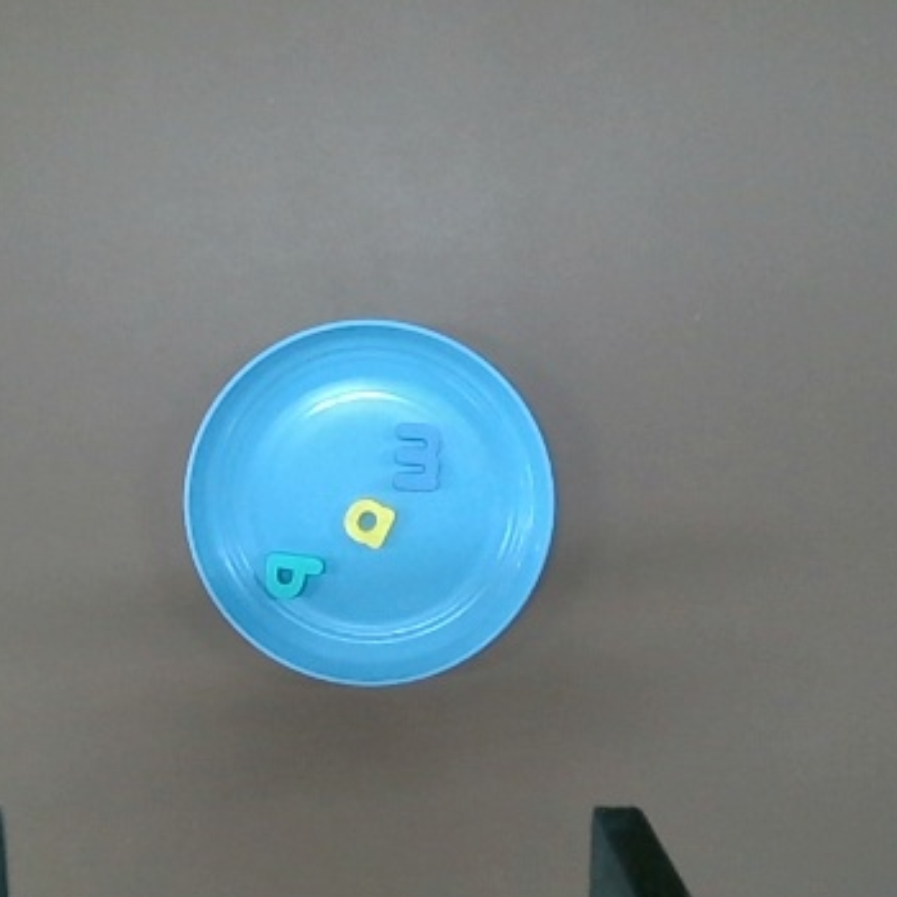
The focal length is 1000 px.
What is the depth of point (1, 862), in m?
0.152
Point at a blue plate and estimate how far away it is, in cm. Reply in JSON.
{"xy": [370, 488], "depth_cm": 54.7}
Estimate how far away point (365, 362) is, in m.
0.538
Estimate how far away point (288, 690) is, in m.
0.566
